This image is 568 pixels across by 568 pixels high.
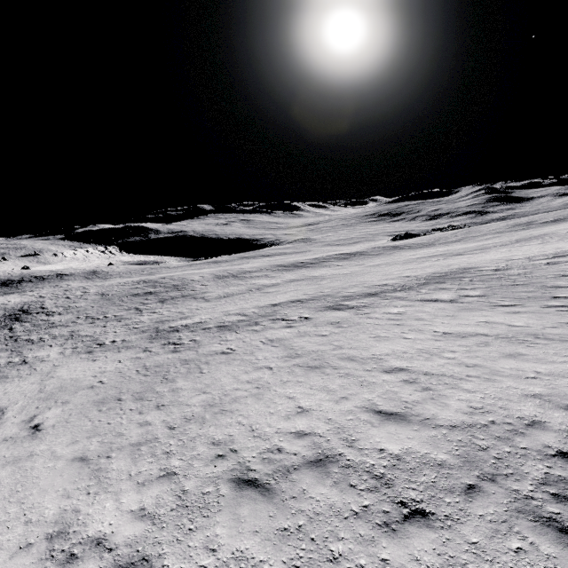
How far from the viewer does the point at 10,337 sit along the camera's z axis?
28812 mm

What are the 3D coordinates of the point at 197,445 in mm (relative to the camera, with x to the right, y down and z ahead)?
(-2518, 4714, 8266)

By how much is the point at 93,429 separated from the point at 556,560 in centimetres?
1259

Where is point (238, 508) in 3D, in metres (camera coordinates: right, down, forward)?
(-0.96, 4.71, 5.95)

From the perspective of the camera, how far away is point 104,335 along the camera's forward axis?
26.2 m

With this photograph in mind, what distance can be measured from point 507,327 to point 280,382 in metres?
10.1

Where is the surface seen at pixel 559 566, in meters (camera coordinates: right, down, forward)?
(4.04, 4.14, 4.16)

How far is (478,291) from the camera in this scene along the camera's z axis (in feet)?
60.2

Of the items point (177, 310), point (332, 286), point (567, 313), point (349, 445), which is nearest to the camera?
point (349, 445)

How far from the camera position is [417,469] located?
6.14m

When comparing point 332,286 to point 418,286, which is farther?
point 332,286

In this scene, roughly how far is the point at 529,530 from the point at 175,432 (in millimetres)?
8788

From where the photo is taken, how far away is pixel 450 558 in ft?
14.6

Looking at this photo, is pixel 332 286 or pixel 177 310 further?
pixel 177 310

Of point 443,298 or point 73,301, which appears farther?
point 73,301

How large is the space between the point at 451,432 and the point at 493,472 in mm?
1248

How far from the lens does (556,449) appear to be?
20.0 feet

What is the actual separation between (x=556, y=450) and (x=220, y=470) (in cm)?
759

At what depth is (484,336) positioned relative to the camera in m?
11.9

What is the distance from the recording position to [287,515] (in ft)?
18.4

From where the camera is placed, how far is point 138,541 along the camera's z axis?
18.4ft

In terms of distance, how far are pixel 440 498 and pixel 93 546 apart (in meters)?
6.92

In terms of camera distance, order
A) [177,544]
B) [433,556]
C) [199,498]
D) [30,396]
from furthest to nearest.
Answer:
[30,396], [199,498], [177,544], [433,556]
